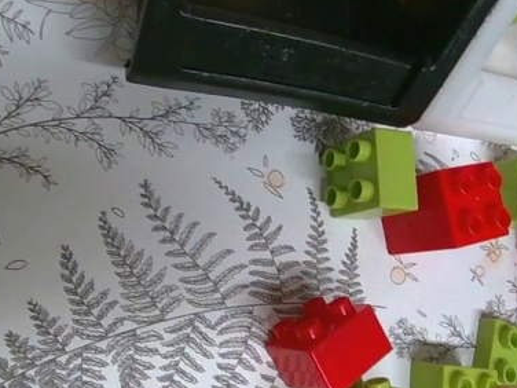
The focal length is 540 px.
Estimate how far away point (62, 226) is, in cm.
18.4
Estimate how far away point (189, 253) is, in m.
0.202
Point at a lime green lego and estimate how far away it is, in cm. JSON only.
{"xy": [373, 182], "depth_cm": 20.5}
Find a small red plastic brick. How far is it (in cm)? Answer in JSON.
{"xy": [323, 350], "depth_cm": 18.3}
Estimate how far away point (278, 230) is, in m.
0.218
